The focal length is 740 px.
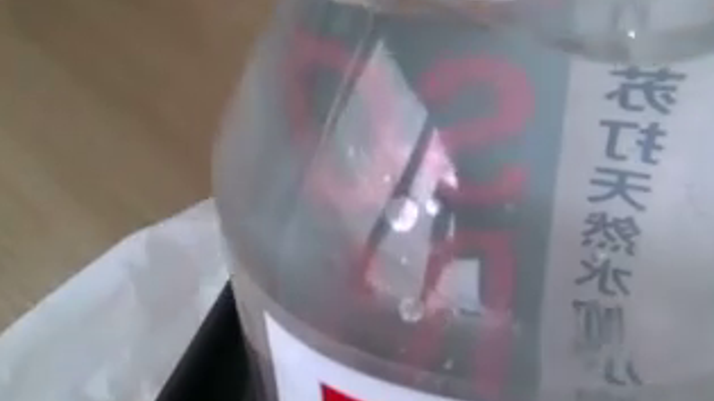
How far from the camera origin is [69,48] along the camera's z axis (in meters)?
0.465

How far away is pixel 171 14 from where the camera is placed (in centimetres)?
49.2

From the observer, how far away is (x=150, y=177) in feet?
1.260

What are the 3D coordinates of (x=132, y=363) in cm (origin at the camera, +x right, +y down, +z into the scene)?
(-4.9, 3.6, 16.4)

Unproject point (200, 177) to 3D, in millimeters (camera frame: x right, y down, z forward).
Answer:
(-77, -10, 384)

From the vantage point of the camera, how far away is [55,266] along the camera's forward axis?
343 mm

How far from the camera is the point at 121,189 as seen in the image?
379mm

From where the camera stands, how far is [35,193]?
14.83 inches

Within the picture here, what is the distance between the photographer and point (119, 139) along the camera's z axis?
40.6 cm

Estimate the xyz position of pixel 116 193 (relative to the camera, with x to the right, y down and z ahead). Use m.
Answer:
(-0.117, -0.002, 0.376)

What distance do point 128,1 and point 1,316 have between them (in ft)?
0.832

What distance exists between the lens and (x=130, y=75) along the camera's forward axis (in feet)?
1.466

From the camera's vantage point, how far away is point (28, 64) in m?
0.454
